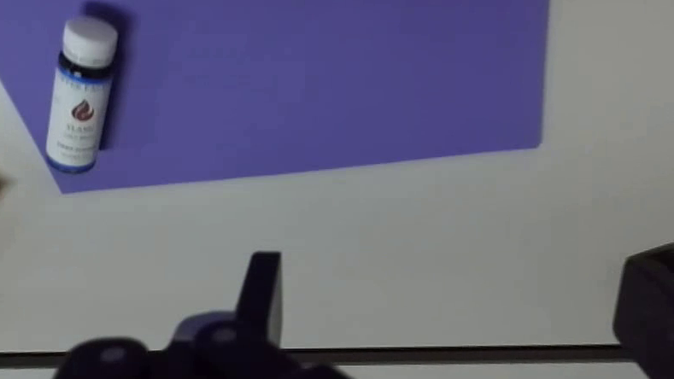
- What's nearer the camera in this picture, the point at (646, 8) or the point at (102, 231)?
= point at (646, 8)
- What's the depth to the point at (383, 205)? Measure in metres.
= 0.354
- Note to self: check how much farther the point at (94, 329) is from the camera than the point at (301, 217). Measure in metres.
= 0.066
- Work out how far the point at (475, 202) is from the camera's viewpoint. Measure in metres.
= 0.352
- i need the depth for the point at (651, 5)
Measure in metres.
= 0.282
